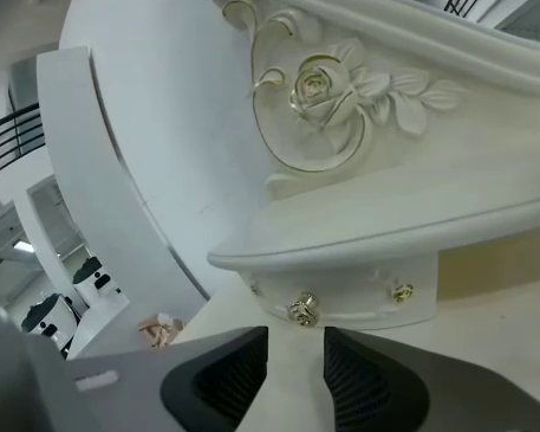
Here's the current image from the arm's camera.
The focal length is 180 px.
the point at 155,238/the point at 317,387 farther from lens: the point at 155,238
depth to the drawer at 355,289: 4 in
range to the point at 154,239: 27 in
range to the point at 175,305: 26 in
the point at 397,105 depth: 5 in
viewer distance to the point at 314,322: 4 in
